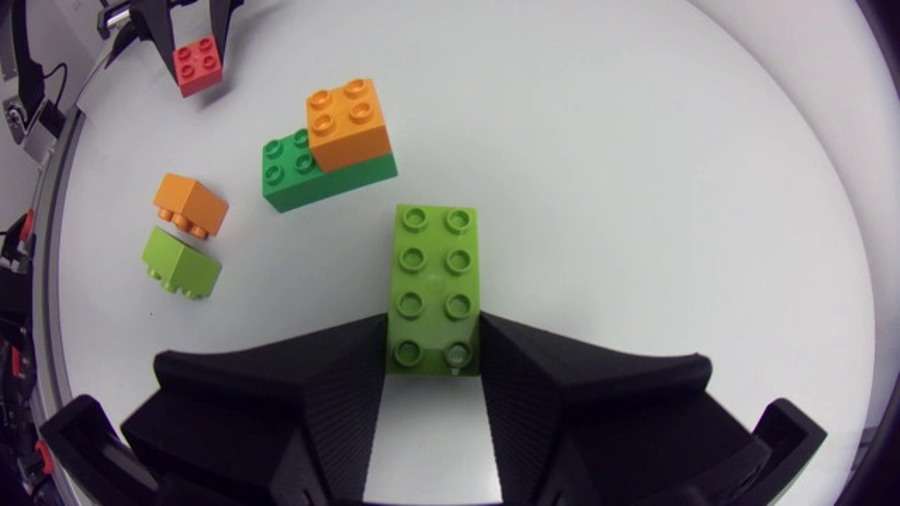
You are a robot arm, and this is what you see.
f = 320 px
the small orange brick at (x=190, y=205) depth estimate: 12.1 cm.
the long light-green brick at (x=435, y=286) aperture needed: 3.2 cm.
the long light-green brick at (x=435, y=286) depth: 11.5 cm.
